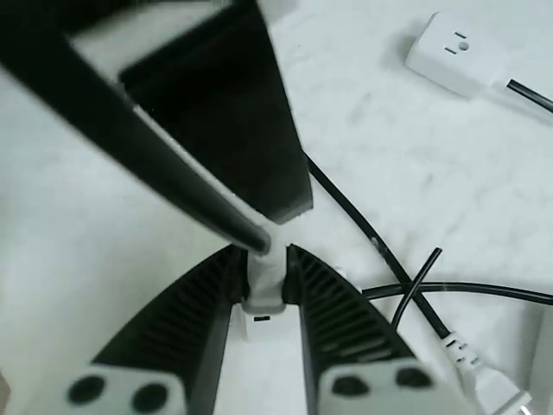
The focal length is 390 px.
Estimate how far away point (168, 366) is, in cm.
8.1
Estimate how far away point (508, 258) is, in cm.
20.5
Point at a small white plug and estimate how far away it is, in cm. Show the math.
Location: (452, 55)
Endpoints: (446, 88), (477, 32)
Span in the image = √((477 − 446)² + (88 − 32)²) = 64 px
True span ≈ 3.6 cm
Depth = focal length × true span / span in the image = 390 × 3.6 / 64 = 21.9 cm
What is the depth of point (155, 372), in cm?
7.8
